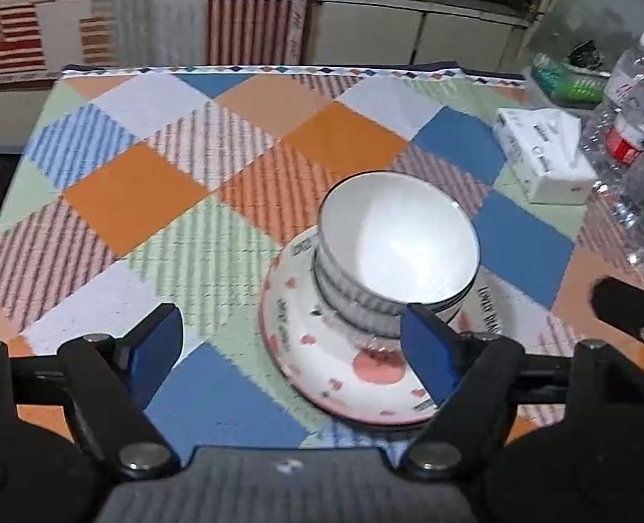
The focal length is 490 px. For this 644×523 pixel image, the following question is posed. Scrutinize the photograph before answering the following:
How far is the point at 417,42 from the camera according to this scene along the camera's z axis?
144.4 cm

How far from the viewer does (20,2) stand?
1.09 metres

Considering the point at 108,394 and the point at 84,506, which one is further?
the point at 108,394

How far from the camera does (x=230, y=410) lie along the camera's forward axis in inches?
14.77

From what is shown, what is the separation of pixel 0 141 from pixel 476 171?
1598 millimetres

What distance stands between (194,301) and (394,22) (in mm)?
1263

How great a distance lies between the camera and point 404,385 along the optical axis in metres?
0.38

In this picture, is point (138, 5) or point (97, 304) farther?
point (138, 5)

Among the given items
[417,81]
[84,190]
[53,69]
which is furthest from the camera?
[53,69]

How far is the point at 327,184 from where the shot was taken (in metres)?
0.55

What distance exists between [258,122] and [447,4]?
1.09 m

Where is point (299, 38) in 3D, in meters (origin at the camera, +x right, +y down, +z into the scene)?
(-0.062, -0.665, 1.368)

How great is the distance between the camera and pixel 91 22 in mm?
1200

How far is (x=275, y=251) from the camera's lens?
482 mm

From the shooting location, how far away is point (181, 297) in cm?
43.3

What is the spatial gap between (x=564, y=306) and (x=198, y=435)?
380 millimetres

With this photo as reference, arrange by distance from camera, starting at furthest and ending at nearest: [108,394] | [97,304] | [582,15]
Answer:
[582,15] → [97,304] → [108,394]

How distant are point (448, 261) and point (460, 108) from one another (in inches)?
16.35

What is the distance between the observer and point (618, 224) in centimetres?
57.3

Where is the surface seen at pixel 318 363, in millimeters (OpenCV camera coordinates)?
(-2, 80, 384)

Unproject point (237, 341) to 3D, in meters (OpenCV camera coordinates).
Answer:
(-0.071, 0.069, 0.416)

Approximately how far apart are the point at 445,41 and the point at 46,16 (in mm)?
1258

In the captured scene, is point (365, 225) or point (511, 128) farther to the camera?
point (511, 128)
